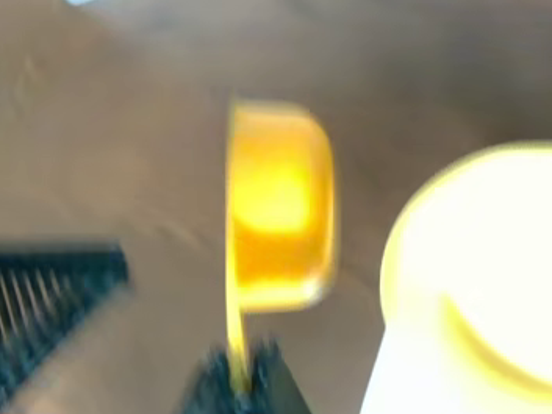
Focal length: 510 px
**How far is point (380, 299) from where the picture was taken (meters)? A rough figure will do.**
0.34

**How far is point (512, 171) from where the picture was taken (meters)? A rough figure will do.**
0.24

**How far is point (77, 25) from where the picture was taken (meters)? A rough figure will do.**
0.76

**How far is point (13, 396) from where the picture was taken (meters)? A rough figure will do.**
0.15

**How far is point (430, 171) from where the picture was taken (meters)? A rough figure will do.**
0.35

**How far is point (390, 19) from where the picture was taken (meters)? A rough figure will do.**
0.41

